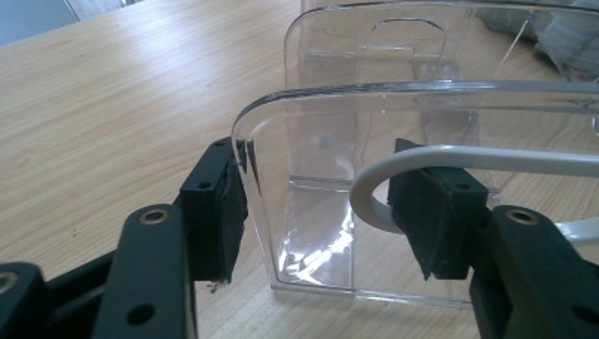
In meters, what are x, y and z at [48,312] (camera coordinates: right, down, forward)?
(-0.049, 0.028, 0.062)

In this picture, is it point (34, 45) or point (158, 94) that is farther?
point (34, 45)

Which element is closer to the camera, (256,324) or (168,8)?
(256,324)

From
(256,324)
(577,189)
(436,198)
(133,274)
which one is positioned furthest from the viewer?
(577,189)

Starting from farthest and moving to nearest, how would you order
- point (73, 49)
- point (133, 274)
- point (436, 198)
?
point (73, 49) → point (436, 198) → point (133, 274)

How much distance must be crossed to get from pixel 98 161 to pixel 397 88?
244 mm

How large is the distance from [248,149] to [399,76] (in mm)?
241

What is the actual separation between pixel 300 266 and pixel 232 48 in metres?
0.244

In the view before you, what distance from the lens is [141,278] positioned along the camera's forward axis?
58 mm

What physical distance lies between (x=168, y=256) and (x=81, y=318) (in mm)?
23

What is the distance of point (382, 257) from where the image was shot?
0.196m

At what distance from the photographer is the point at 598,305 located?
0.051m

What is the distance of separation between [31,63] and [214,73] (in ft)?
0.652

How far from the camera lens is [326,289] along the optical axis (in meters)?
0.186

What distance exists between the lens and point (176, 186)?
23.2 centimetres

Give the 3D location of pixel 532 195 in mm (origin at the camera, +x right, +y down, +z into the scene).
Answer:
(159, 18, 219)

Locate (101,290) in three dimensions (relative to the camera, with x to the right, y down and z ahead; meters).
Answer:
(-0.043, 0.026, 0.070)

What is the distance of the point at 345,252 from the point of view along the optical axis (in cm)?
19.9

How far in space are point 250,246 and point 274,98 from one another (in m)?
0.132

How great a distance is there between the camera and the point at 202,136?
0.858 feet

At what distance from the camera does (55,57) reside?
1.106 feet

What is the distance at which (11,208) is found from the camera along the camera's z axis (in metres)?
0.224

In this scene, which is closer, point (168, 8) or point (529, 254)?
point (529, 254)
